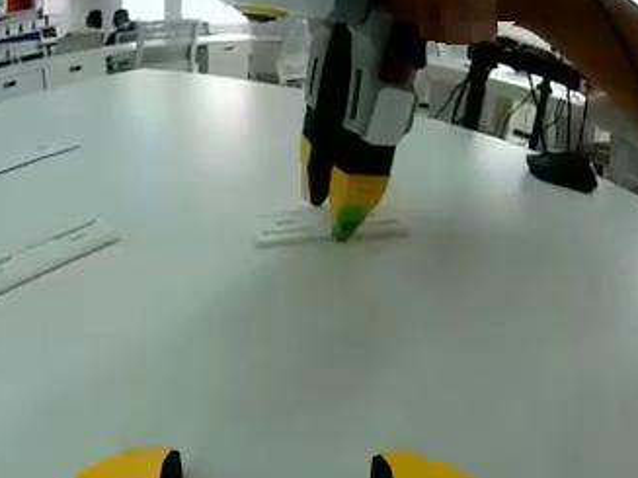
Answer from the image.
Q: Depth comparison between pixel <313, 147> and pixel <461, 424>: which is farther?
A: Pixel <313, 147>
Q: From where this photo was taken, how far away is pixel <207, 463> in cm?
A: Approx. 12 cm
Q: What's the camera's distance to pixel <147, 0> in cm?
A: Approx. 505 cm
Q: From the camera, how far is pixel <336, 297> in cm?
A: Approx. 21 cm
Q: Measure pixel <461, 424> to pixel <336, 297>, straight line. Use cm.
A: Approx. 9 cm
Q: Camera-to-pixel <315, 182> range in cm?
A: Approx. 26 cm
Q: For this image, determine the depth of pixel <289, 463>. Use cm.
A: Approx. 12 cm
